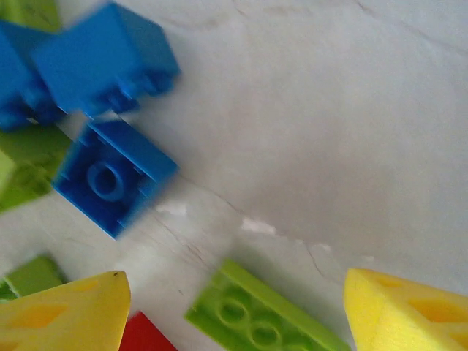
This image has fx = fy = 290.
1. From the camera's view, which of the two is not the leftmost: the blue brick at (26, 102) or the blue lego at (112, 172)?
(a) the blue lego
(b) the blue brick
(a) the blue lego
2. Taking the blue lego at (112, 172) as zero, is the gripper's sideways error toward the camera's left or right?
(a) left
(b) right
(b) right
3. If this photo were rotated 180 degrees, which would then sit nearer the bottom edge, the blue lego at (112, 172) or the lime green brick at (34, 14)?
(a) the blue lego
(b) the lime green brick
(b) the lime green brick
4. If the photo is cropped starting at the lower edge, would the blue lego at (112, 172) be removed before the lime green brick at (34, 14)?
(a) yes
(b) no
(a) yes
5. To drag the lime green lego at (33, 151) away from the centre of the photo, which way should it be pulled, left or right?
(a) right
(b) left
(b) left
